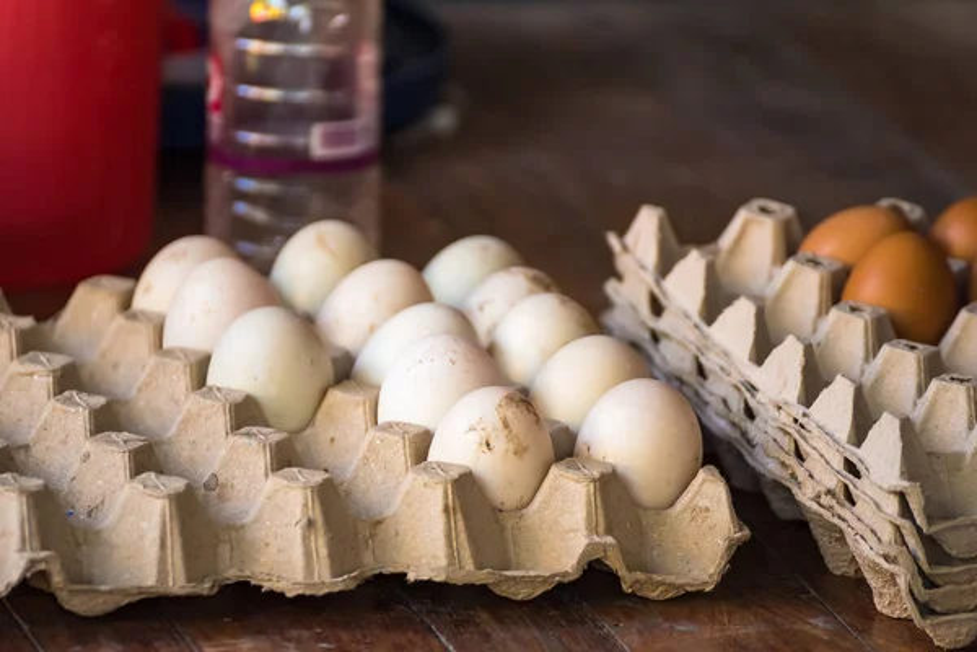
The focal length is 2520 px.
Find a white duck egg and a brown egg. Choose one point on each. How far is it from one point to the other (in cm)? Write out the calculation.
White duck egg: at (645, 440), depth ≈ 91.4 cm
Brown egg: at (907, 286), depth ≈ 99.8 cm
Gap across the image ≈ 12.3 cm
Depth gap = 99.8 - 91.4 = 8.4 cm
Straight-line distance = √(gap across the image² + depth gap²) = √(12.3² + 8.4²) = 14.9 cm
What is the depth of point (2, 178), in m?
1.15
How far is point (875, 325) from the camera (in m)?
0.97
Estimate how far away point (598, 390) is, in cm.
94.6
